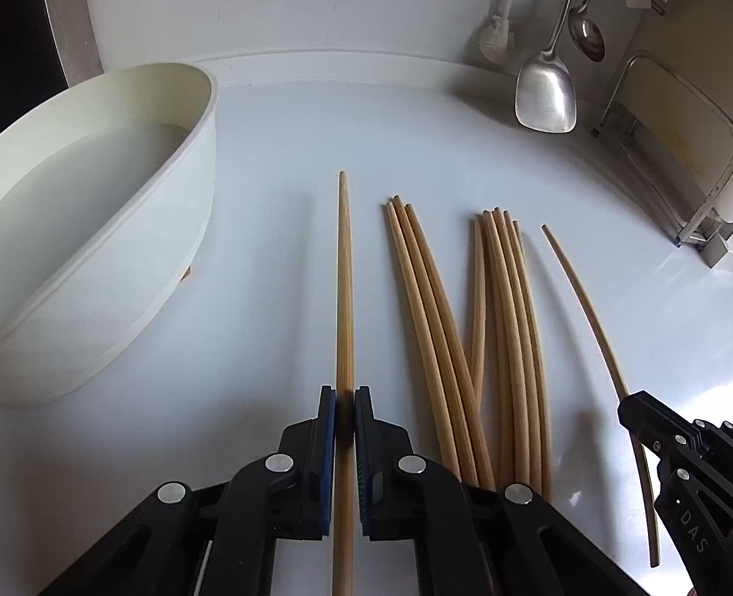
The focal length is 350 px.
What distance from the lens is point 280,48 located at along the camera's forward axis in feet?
1.023

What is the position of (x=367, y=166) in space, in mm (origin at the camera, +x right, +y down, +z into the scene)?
(2, -103, 256)

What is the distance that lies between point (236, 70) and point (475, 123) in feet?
0.904

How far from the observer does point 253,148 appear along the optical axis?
0.259 m

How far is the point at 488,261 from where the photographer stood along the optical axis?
21.2 cm

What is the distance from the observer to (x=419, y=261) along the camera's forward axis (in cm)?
20.1

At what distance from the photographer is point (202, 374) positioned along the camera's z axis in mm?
153

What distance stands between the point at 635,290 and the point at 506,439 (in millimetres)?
189

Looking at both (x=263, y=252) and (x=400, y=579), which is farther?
(x=263, y=252)

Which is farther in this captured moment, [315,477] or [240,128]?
[240,128]

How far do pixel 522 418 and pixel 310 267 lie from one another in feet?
0.460

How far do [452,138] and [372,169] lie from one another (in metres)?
0.105

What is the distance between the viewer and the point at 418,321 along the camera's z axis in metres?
0.177

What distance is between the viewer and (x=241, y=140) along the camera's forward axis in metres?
0.265

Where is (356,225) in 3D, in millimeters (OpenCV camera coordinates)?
(-6, -47, 219)

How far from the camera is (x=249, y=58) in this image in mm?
308

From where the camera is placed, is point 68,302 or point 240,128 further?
point 240,128

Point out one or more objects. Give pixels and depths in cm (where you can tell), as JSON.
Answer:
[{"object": "single wooden chopstick", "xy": [343, 293]}, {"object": "white oval basin", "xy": [130, 293], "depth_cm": 12.3}, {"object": "white countertop", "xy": [287, 130], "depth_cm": 27.8}]
